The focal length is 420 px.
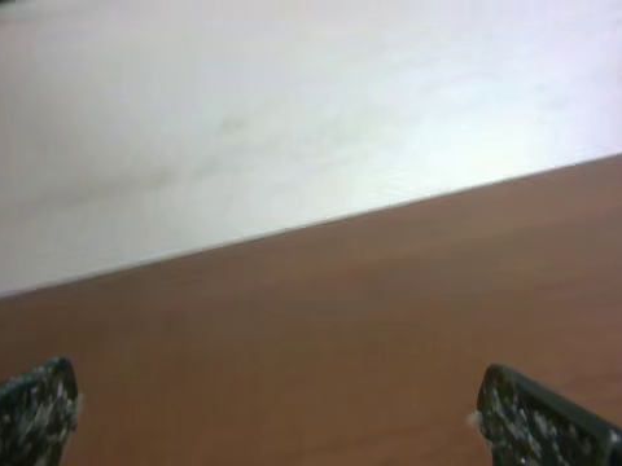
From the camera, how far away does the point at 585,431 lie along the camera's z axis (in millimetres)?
68

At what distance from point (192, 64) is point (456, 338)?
0.446 metres

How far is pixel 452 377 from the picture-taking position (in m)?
0.331

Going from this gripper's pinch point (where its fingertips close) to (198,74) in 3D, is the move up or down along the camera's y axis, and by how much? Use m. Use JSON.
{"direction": "up", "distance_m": 0.240}

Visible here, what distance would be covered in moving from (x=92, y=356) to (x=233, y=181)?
29.1 cm

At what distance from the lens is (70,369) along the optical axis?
0.289 feet

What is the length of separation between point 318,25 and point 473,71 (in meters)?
0.218

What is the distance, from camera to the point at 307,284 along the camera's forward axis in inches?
19.35

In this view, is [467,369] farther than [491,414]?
Yes

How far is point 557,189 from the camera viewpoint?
57.9cm

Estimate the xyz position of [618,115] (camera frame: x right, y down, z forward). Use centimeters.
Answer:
(43.8, -16.8, 62.3)

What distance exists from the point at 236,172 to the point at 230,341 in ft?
0.859

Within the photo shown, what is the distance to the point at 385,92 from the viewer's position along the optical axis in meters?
0.573

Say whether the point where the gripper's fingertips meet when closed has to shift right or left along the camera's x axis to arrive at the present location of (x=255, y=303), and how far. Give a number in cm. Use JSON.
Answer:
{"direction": "left", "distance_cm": 5.7}

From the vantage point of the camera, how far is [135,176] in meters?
0.581

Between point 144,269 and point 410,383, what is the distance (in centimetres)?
43.4

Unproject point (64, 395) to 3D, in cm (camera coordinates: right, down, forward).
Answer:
(-5.3, 3.5, 8.6)

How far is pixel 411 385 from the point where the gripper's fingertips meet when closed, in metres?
0.265

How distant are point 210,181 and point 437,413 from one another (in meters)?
0.426

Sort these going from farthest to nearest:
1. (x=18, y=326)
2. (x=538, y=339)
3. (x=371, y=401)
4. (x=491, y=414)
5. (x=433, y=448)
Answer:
1. (x=18, y=326)
2. (x=538, y=339)
3. (x=371, y=401)
4. (x=433, y=448)
5. (x=491, y=414)

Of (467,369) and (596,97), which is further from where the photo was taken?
(596,97)

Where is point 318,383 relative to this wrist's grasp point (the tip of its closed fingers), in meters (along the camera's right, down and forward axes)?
(0.012, 0.092, 0.255)

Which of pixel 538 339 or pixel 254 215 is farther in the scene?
pixel 254 215

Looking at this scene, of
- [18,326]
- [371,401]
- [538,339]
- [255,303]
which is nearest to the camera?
[371,401]

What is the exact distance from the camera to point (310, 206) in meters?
0.629

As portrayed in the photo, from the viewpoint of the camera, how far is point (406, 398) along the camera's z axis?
322 millimetres

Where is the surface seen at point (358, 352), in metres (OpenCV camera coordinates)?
(0.041, 0.106, 0.374)
